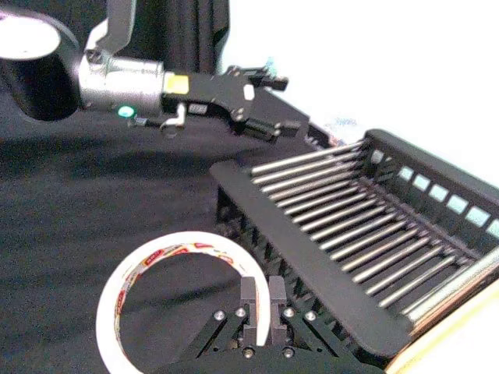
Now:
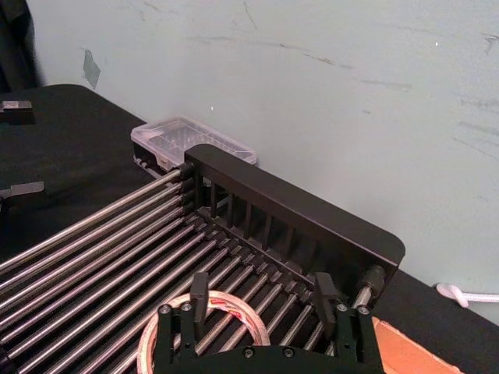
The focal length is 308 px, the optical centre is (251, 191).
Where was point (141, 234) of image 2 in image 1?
[324, 181]
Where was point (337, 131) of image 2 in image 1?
out of view
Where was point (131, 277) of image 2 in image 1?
[313, 207]
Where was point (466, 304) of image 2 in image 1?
out of view
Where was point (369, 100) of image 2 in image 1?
out of view
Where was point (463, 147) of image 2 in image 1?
out of view
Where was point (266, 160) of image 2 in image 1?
hidden
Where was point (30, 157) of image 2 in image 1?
hidden
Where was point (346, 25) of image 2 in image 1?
out of view
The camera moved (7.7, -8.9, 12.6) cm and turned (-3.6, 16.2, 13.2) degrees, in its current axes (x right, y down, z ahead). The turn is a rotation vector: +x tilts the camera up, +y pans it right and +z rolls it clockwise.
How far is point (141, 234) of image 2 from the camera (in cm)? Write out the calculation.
In image 1: (324, 181)
Lens distortion: small
With the camera's turn undone = (324, 181) rotated by (3.6, -16.2, -13.2) degrees = (230, 156)
Disparity in x = 230 - 141 = 89 px
Pixels from centre = 230 - 251 = -21 px
Depth = (focal length * move right - pixels from centre * move ahead) / disparity = (308 * 7.7 - (-21) * 12.6) / 89 = (2371.6 - (-264.6)) / 89 = 2636.2 / 89 = 29.6 cm
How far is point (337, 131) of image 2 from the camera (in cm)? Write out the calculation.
In image 1: out of view, so can't triangulate
Depth ~ 31.7 cm
